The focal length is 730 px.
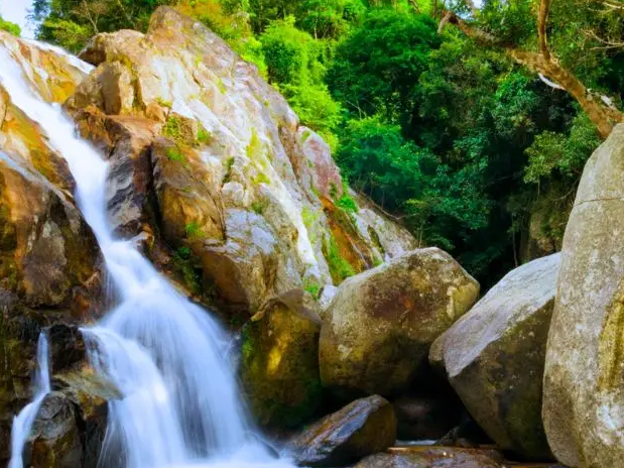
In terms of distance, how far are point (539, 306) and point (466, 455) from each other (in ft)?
7.03

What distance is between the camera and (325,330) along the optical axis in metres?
10.8

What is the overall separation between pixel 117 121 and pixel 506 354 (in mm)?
10606

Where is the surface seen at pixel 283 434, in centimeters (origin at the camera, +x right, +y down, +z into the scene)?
(-41, 298, 1100)

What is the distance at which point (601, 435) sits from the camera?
626cm

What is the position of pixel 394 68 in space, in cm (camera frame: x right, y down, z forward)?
(361, -720, 3139)

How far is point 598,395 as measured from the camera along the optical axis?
6383mm

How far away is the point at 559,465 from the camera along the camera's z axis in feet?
27.7

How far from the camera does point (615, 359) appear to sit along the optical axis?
642cm

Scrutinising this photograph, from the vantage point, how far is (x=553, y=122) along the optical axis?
72.5 feet

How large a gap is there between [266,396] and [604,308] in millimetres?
5819

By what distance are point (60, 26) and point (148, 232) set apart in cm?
1937

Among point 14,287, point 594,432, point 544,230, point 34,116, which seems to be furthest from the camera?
point 544,230

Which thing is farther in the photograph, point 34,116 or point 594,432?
point 34,116

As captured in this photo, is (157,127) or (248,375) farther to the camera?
(157,127)

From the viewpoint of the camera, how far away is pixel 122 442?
368 inches

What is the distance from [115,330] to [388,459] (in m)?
4.66

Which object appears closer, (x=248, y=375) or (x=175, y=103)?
(x=248, y=375)

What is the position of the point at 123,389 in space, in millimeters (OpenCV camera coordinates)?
(-2506, 2079, 10008)

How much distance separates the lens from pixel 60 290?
35.2 ft

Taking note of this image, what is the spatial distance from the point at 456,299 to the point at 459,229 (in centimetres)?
1699

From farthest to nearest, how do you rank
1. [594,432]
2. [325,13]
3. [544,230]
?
[325,13], [544,230], [594,432]

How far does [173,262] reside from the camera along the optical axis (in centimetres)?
1376
